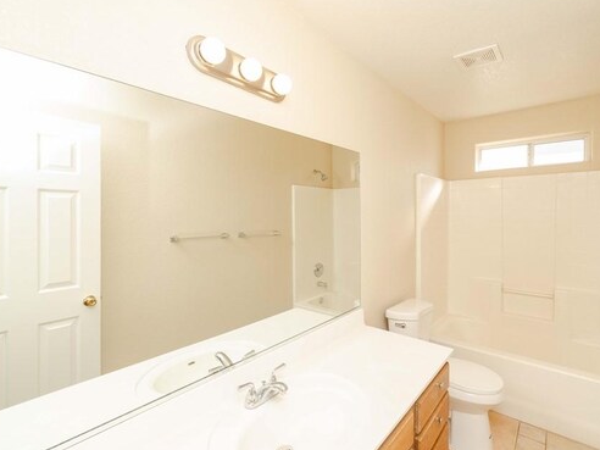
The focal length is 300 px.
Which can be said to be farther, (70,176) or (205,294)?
(205,294)

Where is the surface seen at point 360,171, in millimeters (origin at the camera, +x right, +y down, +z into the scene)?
(398, -341, 1849)

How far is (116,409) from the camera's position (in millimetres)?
908

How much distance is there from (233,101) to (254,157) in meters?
0.23

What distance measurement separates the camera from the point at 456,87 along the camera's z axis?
218 centimetres

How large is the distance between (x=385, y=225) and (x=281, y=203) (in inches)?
38.3

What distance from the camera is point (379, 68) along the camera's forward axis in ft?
6.43

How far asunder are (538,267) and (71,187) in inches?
131

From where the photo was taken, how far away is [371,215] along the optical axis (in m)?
1.94

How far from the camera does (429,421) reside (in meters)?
1.25

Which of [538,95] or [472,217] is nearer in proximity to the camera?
[538,95]

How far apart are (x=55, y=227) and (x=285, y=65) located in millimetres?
1094

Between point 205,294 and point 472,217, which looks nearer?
point 205,294

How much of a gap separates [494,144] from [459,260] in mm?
1257

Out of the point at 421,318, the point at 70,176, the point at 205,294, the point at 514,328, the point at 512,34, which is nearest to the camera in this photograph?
the point at 70,176

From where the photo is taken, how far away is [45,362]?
32.9 inches

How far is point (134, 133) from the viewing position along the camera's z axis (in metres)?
0.98

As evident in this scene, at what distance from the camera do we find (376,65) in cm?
191

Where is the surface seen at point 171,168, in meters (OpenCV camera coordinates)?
(-0.42, -0.19, 1.06)

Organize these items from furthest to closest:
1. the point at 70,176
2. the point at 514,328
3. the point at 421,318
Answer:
the point at 514,328, the point at 421,318, the point at 70,176

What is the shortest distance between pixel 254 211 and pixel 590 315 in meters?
2.96

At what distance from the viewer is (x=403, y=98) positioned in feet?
7.66

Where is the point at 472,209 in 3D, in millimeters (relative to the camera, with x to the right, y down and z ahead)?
(1825, -167, 2910)
